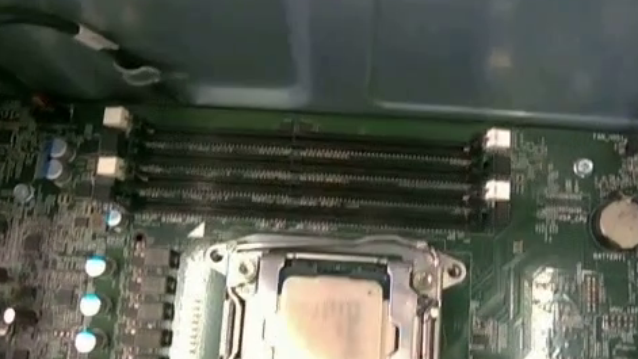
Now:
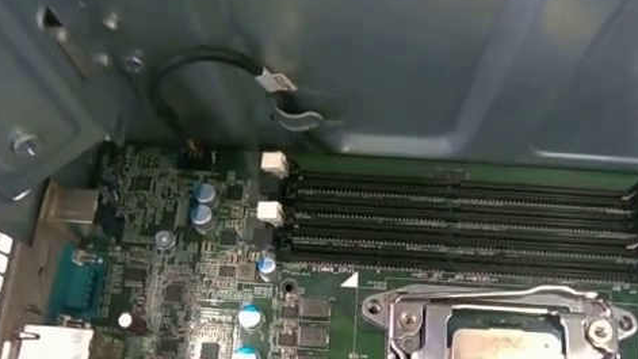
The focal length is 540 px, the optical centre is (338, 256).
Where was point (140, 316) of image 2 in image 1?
[0, 265]
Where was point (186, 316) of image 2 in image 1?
[43, 265]
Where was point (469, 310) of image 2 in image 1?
[302, 259]
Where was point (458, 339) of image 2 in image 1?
[288, 286]
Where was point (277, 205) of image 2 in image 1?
[116, 160]
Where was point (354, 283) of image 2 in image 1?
[200, 233]
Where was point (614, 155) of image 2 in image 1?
[458, 105]
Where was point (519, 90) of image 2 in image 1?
[332, 46]
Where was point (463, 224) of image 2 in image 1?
[308, 175]
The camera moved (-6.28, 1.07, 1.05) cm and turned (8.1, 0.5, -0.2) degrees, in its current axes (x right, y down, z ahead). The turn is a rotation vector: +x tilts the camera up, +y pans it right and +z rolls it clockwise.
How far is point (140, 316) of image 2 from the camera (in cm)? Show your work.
In image 1: (0, 265)
Lens distortion: small
Corrected for the turn = (0, 265) rotated by (-8.1, -0.5, 0.2) degrees = (-11, 341)
Shift in x = -11 − 140 = -151 px
Pixels from centre = -11 − 338 = -349 px
Depth = (focal length × move right − pixels from centre × move ahead) ÷ shift = (540 × (-6.28) − (-349) × 1.05) ÷ (-151) = (-3391.2 − (-366.45)) ÷ (-151) = -3024.75 ÷ (-151) = 20.0 cm
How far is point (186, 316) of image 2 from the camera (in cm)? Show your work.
In image 1: (43, 265)
Lens distortion: small
Corrected for the turn = (43, 265) rotated by (-8.1, -0.5, 0.2) degrees = (33, 341)
Shift in x = 33 − 186 = -153 px
Pixels from centre = 33 − 338 = -305 px
Depth = (focal length × move right − pixels from centre × move ahead) ÷ shift = (540 × (-6.28) − (-305) × 1.05) ÷ (-153) = (-3391.2 − (-320.25)) ÷ (-153) = -3070.95 ÷ (-153) = 20.1 cm
